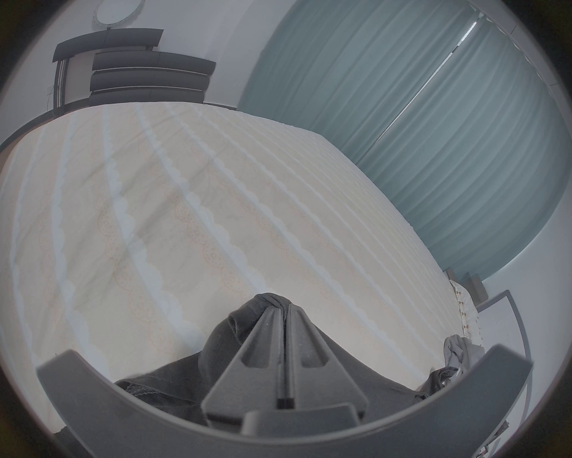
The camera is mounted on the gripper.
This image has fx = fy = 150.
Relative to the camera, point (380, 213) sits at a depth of 54.3 cm.
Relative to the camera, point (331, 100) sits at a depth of 107.3 cm.
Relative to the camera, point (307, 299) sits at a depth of 16.0 cm.
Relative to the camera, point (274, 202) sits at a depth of 23.2 cm.
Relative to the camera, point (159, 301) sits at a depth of 9.2 cm.
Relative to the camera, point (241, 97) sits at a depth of 153.8 cm.
